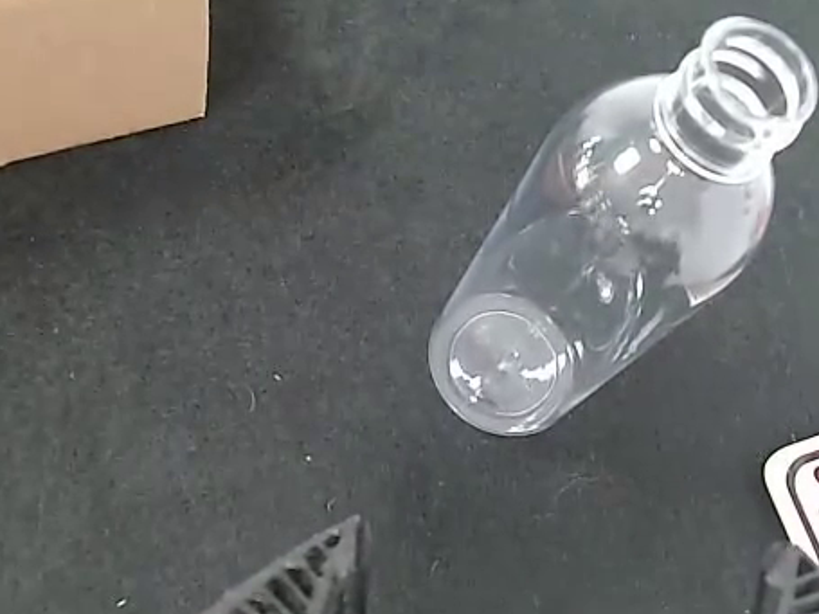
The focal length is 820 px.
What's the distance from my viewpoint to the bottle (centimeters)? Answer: approx. 12.5 cm
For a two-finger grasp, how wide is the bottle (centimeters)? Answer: approx. 3.8 cm
